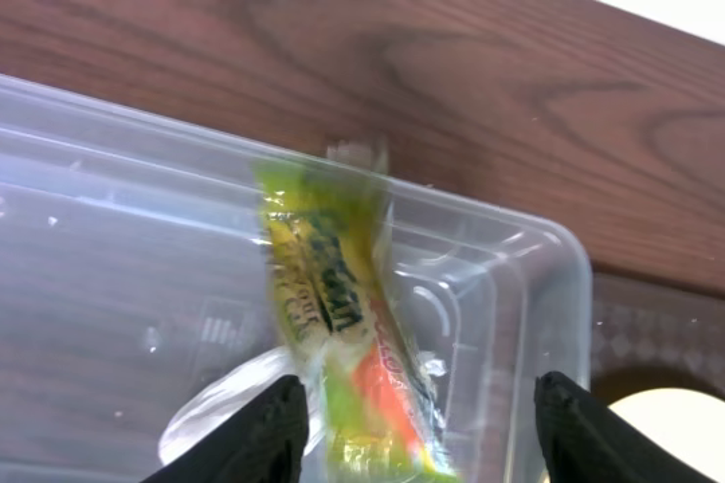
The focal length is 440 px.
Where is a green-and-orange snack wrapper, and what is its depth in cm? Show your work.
Position in the image: (322, 207)
Endpoints: (287, 341), (393, 315)
Apparent size = sqrt((393 - 287)^2 + (341 - 315)^2) = 109 px
Real size ≈ 3.9 cm
Depth = focal length * real size / apparent size = 440 * 3.9 / 109 = 15.7 cm
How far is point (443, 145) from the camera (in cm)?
27.3
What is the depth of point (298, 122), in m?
0.253
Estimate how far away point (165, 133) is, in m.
0.226
